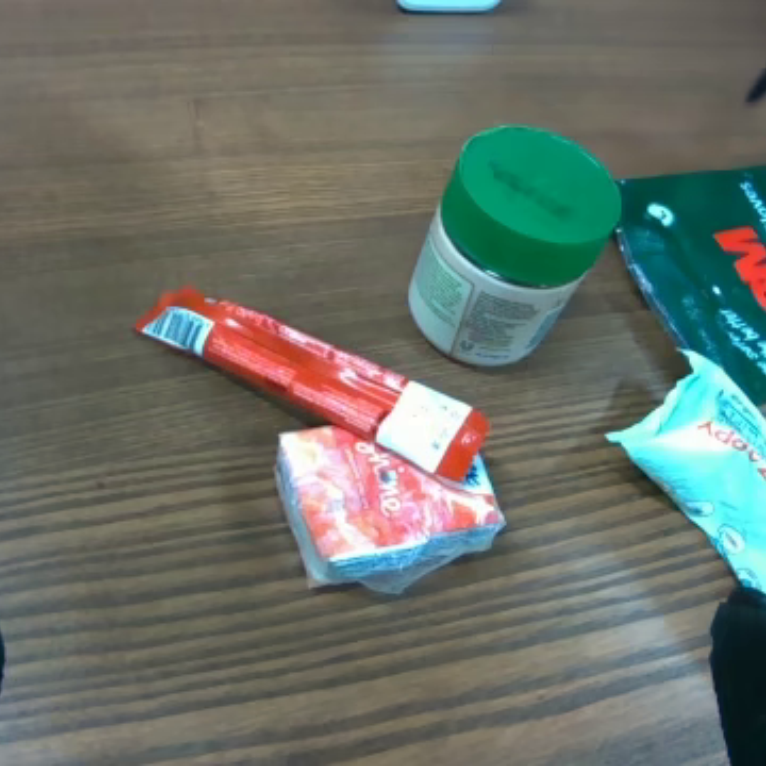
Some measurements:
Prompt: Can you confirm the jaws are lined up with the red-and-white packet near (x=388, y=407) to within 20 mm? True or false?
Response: false

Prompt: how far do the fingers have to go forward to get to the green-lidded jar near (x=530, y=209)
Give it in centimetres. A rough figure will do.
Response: 19 cm

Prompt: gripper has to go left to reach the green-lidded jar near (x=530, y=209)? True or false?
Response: false

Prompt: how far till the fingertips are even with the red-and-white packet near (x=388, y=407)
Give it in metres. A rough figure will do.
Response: 0.15 m

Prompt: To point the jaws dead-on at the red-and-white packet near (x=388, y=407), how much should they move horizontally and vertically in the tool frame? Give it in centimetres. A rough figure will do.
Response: right: 1 cm, then down: 5 cm

